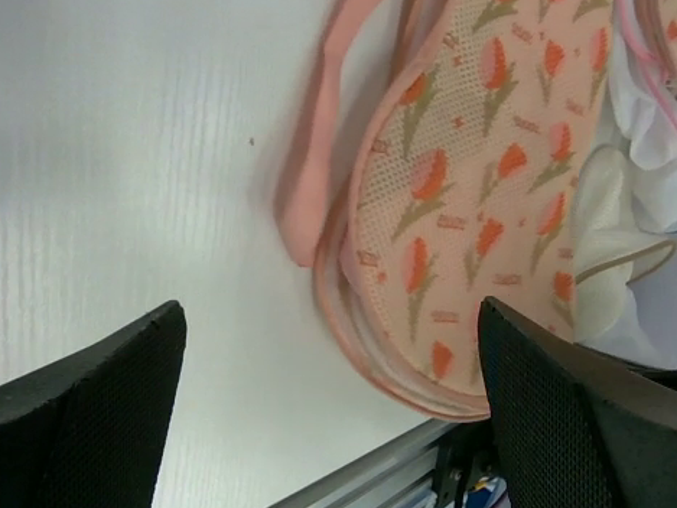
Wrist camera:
In terms of distance from the camera, does point [67, 108] exceed point [165, 176]? True or false?
=> False
Quick one: point [230, 479] or point [488, 442], which is farther out from the camera?
=> point [488, 442]
Which is at a greater distance from the camera, point [116, 274] or point [143, 450]?
=> point [116, 274]
Give me the depth of point [139, 178]. Give it in inches. Leave out the unit.
=> 8.3
